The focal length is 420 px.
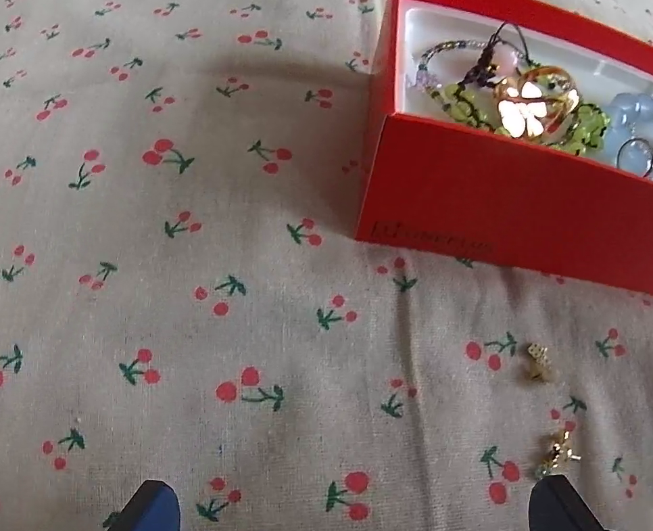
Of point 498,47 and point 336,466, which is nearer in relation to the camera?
point 336,466

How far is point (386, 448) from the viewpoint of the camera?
5.18 inches

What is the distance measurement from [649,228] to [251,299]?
0.129 meters

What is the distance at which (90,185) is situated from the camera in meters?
0.160

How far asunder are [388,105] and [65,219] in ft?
0.370

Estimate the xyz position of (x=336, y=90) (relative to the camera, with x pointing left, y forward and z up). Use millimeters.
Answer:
(-4, 196, 73)

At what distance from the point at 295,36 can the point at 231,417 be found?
0.166 m

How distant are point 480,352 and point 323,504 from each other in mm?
69

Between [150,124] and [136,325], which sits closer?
[136,325]

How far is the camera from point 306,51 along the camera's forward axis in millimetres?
205

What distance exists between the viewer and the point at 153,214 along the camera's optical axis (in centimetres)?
15.7

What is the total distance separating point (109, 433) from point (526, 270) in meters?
0.148

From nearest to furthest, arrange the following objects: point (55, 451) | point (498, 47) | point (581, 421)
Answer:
point (55, 451) → point (581, 421) → point (498, 47)

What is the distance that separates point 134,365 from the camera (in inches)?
5.31

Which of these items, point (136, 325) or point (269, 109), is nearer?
point (136, 325)

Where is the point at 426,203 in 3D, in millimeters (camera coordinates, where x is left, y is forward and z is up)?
(-30, 146, 19)

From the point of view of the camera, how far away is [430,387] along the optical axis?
0.466 feet

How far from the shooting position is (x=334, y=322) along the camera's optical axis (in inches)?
5.81

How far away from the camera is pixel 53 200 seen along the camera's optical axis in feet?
0.516

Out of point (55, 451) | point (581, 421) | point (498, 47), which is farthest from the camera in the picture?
point (498, 47)

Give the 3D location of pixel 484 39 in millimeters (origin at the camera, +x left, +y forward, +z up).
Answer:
(-59, 172, 90)

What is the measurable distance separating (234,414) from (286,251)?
0.053m

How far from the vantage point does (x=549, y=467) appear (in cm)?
13.2
